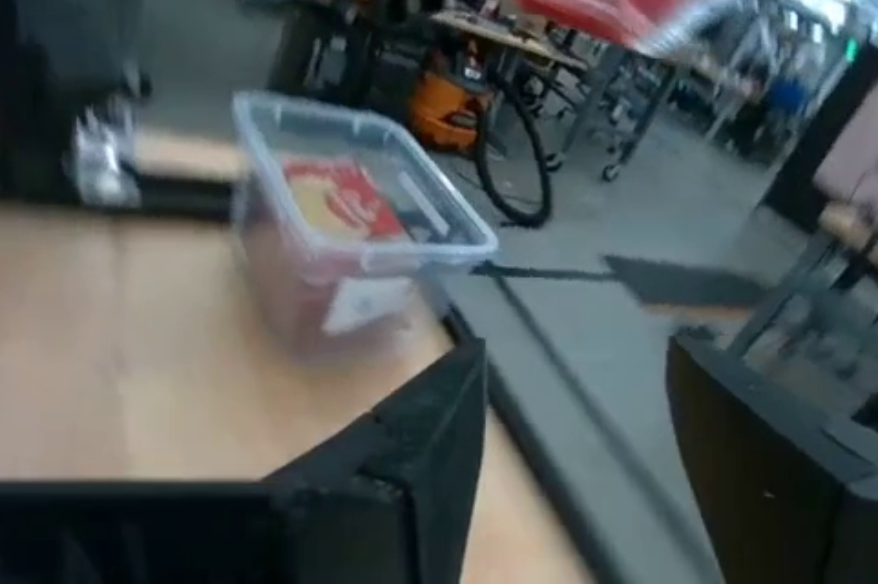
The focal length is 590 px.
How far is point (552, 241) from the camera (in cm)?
302.9
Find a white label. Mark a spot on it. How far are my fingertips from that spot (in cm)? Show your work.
Where the fingertips would meet: at (574, 360), depth ≈ 10.9 cm
White label: at (371, 298), depth ≈ 48.7 cm
Ahead = object depth - fingertip depth = 48.7 - 10.9 = 37.8 cm
Right of the fingertips ≈ -13.1 cm
Down from the fingertips ≈ 1.4 cm
Straight-line distance = sqrt(ahead^2 + right^2 + down^2) = sqrt(37.8^2 + (-13.1)^2 + 1.4^2) = 40.0 cm
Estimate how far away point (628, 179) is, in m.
4.48
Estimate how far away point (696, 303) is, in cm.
313.6
